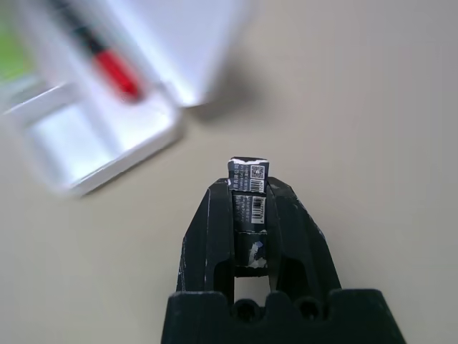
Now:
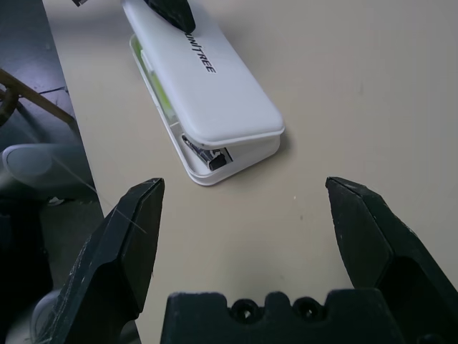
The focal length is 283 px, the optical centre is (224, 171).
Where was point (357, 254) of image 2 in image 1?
on the gripper
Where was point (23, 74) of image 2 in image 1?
out of view
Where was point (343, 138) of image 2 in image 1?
[252, 121]
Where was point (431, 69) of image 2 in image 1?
[342, 40]
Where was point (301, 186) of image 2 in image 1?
[205, 186]
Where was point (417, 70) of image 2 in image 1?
[329, 40]
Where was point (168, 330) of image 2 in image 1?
on the gripper
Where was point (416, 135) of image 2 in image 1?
[329, 116]
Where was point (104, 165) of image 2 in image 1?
out of view
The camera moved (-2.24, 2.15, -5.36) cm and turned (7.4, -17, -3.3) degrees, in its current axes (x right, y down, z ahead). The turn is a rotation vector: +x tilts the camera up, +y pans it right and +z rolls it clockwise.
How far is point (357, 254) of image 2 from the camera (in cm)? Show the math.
Same point in image 1: it moves with the camera, so can't triangulate
Estimated depth ≈ 9.3 cm
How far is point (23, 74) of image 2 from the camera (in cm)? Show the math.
Same point in image 1: out of view, so can't triangulate
Estimated depth ≈ 146.0 cm
